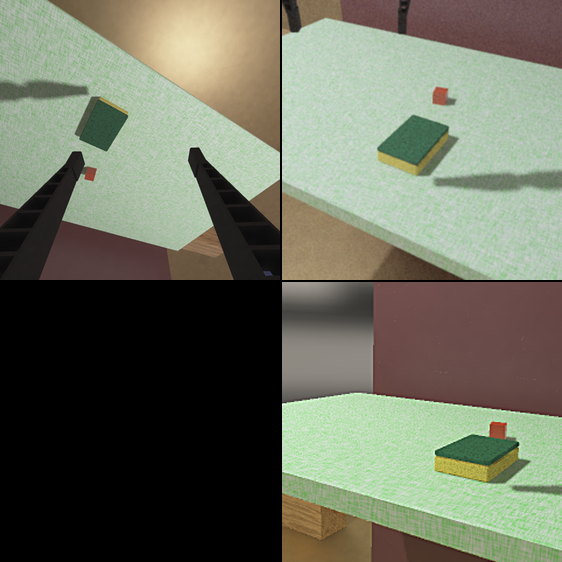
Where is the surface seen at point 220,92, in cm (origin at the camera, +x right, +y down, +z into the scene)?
(64.5, -38.1, 126.2)

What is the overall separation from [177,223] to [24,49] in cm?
66.5

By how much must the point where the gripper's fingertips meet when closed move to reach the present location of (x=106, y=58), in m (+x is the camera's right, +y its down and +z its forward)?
(-0.058, -0.167, 0.145)

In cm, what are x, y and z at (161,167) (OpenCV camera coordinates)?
(6.1, 7.8, 44.4)

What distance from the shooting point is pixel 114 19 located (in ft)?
3.266

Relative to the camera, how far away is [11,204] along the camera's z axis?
1.654 ft

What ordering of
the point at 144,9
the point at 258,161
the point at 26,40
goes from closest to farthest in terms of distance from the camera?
1. the point at 26,40
2. the point at 258,161
3. the point at 144,9

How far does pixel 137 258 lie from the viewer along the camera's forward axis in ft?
2.237

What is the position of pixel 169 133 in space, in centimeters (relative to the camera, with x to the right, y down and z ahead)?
(7.1, -1.6, 38.6)

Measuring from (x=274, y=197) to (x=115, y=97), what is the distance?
2539 mm

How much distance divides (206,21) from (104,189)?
118.4cm

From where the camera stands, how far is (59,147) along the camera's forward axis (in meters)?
0.396

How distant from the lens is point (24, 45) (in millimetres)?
280

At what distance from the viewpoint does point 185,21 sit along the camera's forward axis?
101.2cm

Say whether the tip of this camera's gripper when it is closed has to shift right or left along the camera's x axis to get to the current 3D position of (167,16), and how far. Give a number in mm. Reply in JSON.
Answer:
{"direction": "right", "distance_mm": 179}

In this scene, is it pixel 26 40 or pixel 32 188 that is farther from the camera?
pixel 32 188

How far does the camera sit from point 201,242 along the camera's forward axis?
1584 mm

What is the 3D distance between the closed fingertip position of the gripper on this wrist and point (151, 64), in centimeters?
113.8

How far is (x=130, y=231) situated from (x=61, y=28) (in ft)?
2.139

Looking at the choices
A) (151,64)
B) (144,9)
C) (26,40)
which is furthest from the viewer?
(151,64)

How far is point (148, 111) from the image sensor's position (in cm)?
35.4

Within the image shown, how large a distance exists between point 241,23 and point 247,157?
1065 millimetres

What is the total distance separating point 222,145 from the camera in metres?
0.411

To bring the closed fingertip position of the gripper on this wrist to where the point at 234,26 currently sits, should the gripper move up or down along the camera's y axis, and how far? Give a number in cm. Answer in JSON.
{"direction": "up", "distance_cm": 75.8}

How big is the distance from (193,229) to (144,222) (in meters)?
0.204

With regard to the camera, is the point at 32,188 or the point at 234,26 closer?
the point at 32,188
